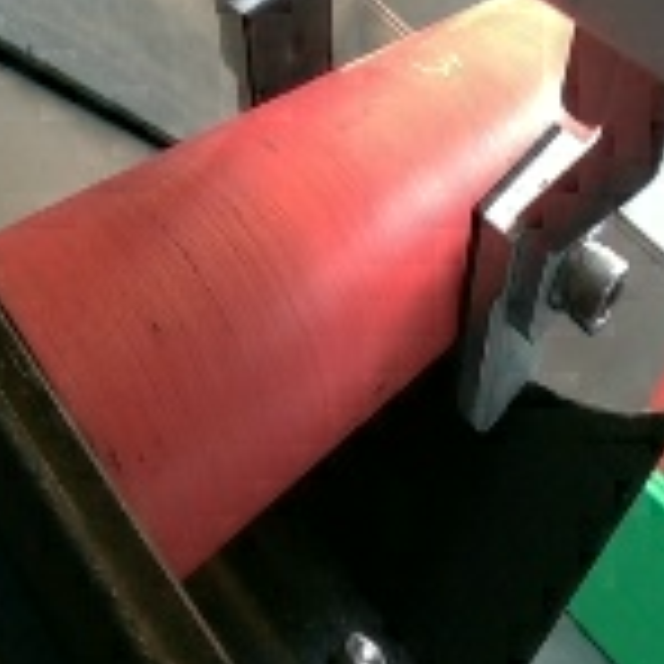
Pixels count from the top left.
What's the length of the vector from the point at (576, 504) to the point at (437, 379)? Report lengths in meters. roughly 0.036 metres
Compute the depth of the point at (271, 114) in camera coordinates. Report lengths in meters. roughly 0.119 metres
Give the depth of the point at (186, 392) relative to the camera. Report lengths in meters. roughly 0.094 metres
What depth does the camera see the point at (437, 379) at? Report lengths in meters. roughly 0.155 metres
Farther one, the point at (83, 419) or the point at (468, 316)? the point at (468, 316)
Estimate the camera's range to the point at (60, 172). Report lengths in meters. roughly 0.266 metres
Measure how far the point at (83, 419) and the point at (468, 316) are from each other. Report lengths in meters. roughly 0.066 metres
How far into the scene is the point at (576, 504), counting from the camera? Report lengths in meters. roughly 0.139 metres
